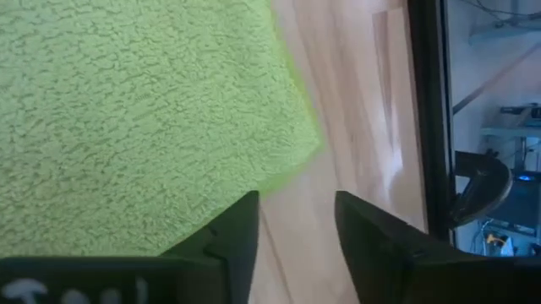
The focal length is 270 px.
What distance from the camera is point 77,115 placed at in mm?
97

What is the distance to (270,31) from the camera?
0.461ft

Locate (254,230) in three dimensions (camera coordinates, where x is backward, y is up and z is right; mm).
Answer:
(-88, -25, -6)

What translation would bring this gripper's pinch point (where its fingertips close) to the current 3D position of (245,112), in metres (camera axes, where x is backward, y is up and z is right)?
(-0.028, 0.039, -0.023)

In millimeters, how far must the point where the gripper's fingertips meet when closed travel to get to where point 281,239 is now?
62

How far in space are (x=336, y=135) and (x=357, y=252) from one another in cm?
10.6

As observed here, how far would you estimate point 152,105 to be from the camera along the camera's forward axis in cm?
11.1

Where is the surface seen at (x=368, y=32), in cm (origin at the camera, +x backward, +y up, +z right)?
(-18.7, 8.3, 6.6)

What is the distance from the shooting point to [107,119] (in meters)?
0.102

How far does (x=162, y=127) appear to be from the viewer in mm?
114

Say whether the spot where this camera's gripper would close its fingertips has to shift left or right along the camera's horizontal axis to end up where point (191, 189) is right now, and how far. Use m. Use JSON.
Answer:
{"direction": "left", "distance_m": 0.047}

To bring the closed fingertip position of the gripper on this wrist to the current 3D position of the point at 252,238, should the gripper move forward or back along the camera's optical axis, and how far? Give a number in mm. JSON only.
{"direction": "back", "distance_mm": 23}

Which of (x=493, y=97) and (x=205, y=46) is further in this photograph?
(x=493, y=97)

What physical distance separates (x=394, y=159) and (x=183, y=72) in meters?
0.181

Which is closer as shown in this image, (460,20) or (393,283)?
(393,283)

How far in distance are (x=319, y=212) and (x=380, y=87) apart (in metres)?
0.103

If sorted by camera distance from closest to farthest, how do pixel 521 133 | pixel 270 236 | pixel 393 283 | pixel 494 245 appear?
pixel 393 283 < pixel 270 236 < pixel 521 133 < pixel 494 245

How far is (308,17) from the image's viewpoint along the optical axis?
154 millimetres

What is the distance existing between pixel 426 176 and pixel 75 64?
0.277 metres

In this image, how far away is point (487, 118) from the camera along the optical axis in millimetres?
2763

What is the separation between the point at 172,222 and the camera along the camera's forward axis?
0.399ft

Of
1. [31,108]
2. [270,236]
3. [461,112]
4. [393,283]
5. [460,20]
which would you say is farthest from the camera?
[461,112]

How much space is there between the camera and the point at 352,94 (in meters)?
0.184

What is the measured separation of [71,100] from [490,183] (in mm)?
337

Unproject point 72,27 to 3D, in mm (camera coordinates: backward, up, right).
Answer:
(-93, 43, -68)

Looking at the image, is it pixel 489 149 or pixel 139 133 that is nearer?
pixel 139 133

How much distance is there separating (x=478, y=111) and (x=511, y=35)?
0.675 meters
